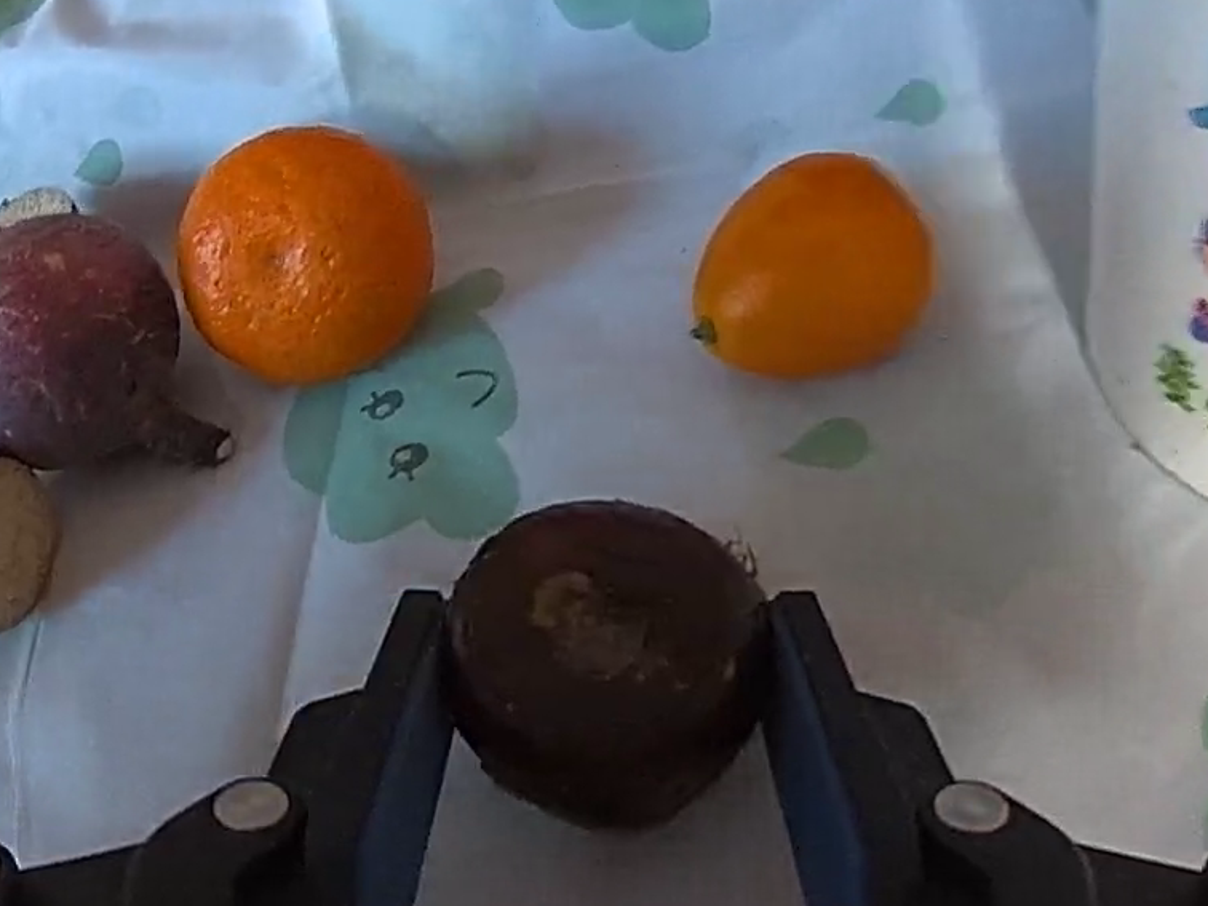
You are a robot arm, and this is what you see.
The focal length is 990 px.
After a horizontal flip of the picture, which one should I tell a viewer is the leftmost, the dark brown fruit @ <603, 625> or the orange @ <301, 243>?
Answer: the dark brown fruit
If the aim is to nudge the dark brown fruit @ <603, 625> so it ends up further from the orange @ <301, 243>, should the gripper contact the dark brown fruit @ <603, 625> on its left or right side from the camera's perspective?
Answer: left
